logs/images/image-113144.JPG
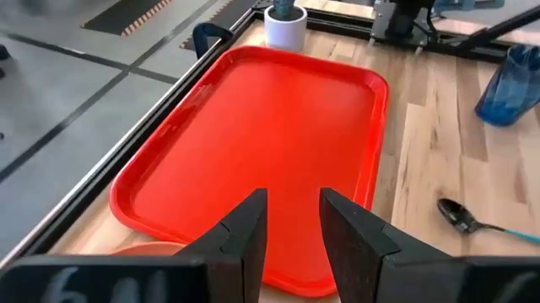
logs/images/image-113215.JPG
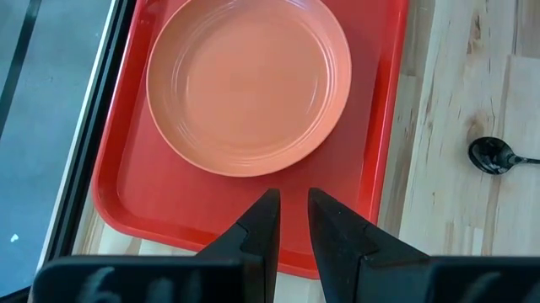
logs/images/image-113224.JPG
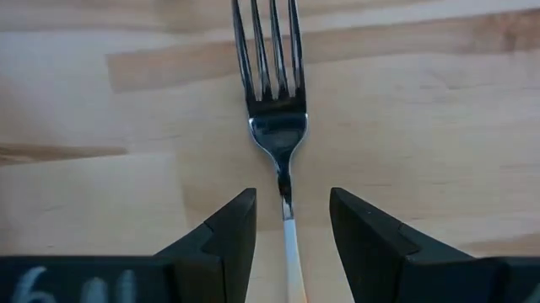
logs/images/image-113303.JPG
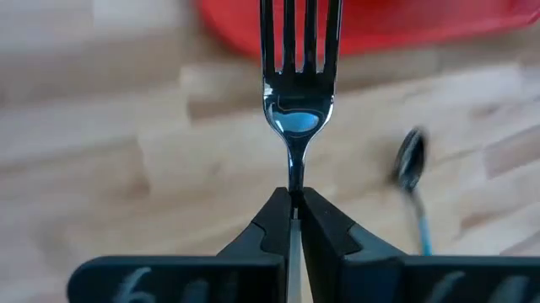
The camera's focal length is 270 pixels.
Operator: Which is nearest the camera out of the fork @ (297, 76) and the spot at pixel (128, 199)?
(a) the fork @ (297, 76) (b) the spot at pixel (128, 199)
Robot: (a) the fork @ (297, 76)
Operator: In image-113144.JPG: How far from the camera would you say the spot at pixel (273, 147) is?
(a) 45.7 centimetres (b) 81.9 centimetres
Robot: (a) 45.7 centimetres
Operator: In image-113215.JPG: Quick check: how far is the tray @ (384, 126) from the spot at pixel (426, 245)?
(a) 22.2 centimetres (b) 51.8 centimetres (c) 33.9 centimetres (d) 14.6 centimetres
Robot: (d) 14.6 centimetres
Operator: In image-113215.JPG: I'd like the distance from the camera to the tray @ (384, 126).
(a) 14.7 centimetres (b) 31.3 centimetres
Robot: (b) 31.3 centimetres
